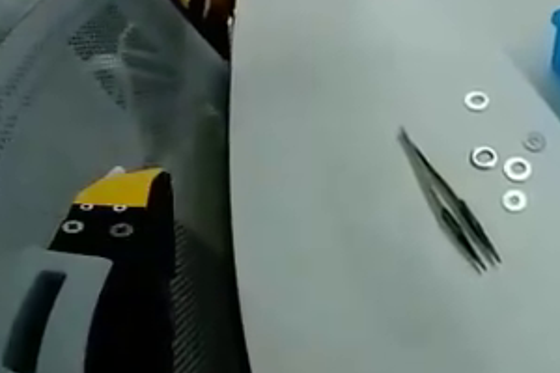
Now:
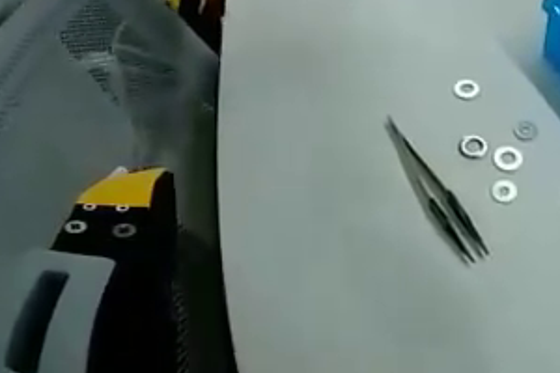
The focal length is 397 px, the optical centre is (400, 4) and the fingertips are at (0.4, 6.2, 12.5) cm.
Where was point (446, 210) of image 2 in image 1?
[458, 219]
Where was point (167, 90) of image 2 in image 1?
[172, 93]
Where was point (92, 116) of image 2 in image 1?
[97, 120]
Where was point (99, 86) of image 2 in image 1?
[104, 89]
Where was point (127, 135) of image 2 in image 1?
[133, 138]
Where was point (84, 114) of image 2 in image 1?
[90, 118]
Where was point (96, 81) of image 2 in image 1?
[100, 83]
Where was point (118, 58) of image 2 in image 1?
[125, 62]
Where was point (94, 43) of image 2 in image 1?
[100, 46]
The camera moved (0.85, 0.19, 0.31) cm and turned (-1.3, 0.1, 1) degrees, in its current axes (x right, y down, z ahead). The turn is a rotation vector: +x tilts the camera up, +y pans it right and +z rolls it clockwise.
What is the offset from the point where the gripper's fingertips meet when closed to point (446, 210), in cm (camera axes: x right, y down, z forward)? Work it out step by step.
Match in image 1: (458, 219)
Lens distortion: too large to triangulate
Depth by eye ≈ 21.6 cm
Right of the camera ≈ 2.8 cm
Down from the camera ≈ 12.5 cm
Offset = (right, down, depth) - fingertips = (2.8, 12.5, 21.6) - (0.4, 6.2, 12.5) = (2.4, 6.3, 9.1) cm
Would the fingertips close on that exact spot? no
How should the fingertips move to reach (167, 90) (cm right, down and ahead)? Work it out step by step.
Match in image 1: (172, 93)
Lens distortion: too large to triangulate
Depth by eye ≈ 29.6 cm
Right of the camera ≈ -20.2 cm
Down from the camera ≈ 7.5 cm
Offset = (right, down, depth) - fingertips = (-20.2, 7.5, 29.6) - (0.4, 6.2, 12.5) = (-20.6, 1.3, 17.1) cm
Would the fingertips close on that exact spot? no
